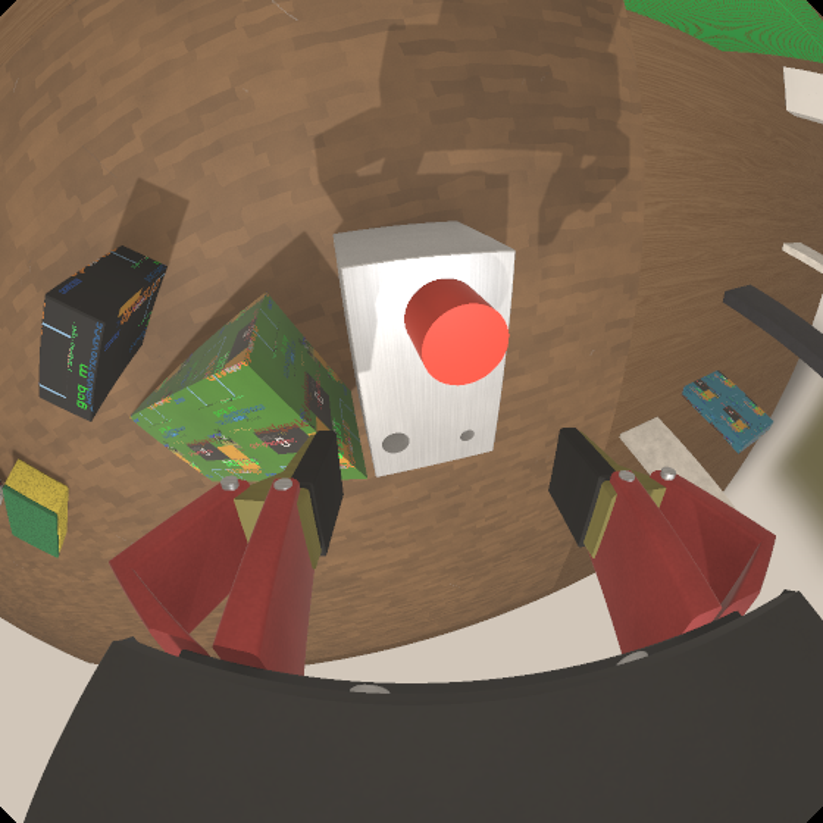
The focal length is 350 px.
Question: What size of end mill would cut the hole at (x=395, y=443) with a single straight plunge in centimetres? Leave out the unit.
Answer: 1.4

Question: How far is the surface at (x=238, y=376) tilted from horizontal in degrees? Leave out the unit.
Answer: 28

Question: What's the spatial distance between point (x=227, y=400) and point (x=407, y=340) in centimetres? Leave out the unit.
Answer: 8.6

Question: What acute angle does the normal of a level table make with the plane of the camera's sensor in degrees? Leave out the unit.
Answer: 48

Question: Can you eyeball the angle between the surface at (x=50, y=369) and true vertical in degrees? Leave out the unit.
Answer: 90

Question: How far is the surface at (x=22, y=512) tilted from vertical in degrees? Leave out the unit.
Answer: 90

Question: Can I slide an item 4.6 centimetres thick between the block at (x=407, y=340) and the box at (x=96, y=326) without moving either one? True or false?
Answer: true

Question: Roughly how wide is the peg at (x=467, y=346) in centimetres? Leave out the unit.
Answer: 3.3

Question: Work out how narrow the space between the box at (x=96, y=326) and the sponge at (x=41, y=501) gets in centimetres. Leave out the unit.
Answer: 18.9

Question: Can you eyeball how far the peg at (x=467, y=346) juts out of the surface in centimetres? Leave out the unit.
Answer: 2.7

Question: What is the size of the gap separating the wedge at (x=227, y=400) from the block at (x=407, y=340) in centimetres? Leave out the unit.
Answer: 0.4

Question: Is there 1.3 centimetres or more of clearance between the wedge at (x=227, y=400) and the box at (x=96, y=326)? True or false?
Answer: true

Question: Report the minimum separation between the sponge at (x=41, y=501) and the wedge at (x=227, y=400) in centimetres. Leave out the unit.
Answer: 13.6

